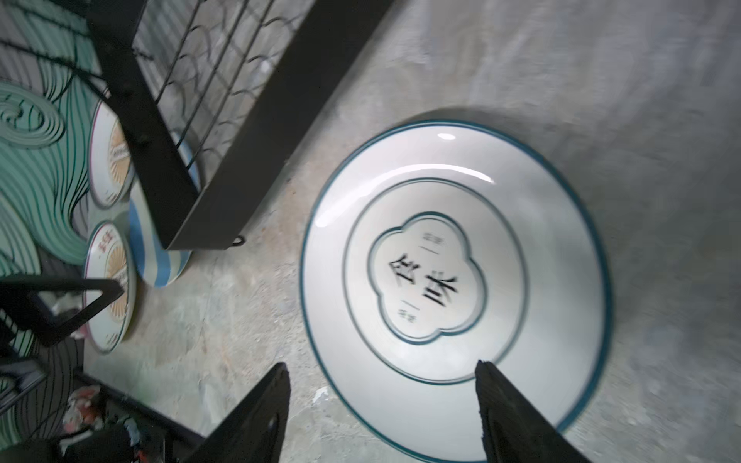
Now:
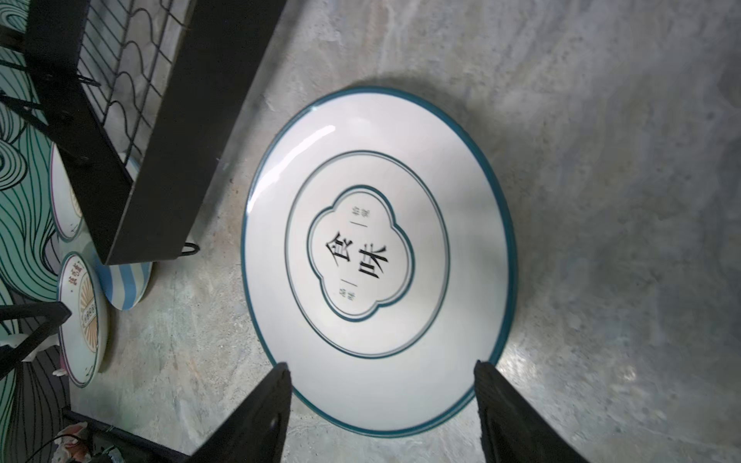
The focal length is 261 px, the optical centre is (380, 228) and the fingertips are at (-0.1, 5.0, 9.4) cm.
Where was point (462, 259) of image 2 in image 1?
[542, 305]
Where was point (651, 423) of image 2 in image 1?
out of view
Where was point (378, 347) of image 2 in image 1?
[435, 373]
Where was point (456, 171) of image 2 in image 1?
[547, 218]
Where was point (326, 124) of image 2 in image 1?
[407, 148]
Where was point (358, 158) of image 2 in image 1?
[437, 186]
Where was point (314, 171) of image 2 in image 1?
[386, 189]
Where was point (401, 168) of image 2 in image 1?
[483, 204]
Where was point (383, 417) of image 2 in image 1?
[434, 444]
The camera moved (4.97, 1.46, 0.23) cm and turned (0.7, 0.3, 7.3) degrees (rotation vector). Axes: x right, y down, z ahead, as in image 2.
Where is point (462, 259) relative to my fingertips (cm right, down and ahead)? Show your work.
In image 1: (542, 305)
Lens distortion: small
With the camera's turn undone = (542, 305) rotated by (-0.7, -0.3, -7.3) degrees = (549, 287)
Parallax in x = 549 - 462 = 87 px
Pixels from centre = 549 - 380 = 169 px
Depth = (focal length * move right - pixels from centre * move ahead) / parallax = (261 * 4.97 - 169 * 0.23) / 87 = (1297.17 - 38.87) / 87 = 1258.3 / 87 = 14.5 cm
Right of the camera = (x - centre x) * depth / focal length = (462 - 380) * 14.5 / 261 = 4.6 cm
Down from the camera = (y - centre y) * depth / focal length = (259 - 228) * 14.5 / 261 = 1.7 cm
Offset = (right, down, depth) - fingertips = (4.6, 1.7, 14.5) - (-0.1, 5.0, 9.4) = (4.7, -3.3, 5.1) cm
If I closed now, would that point be between the fingertips? no
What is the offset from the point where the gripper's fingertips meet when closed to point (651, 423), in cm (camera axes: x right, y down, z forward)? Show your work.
In image 1: out of view, so can't triangulate
Depth ≈ 11.5 cm
Right of the camera ≈ 12.0 cm
Down from the camera ≈ 8.1 cm
Offset = (right, down, depth) - fingertips = (12.0, 8.1, 11.5) - (-0.1, 5.0, 9.4) = (12.1, 3.1, 2.1) cm
If I closed now, would that point be between the fingertips? no
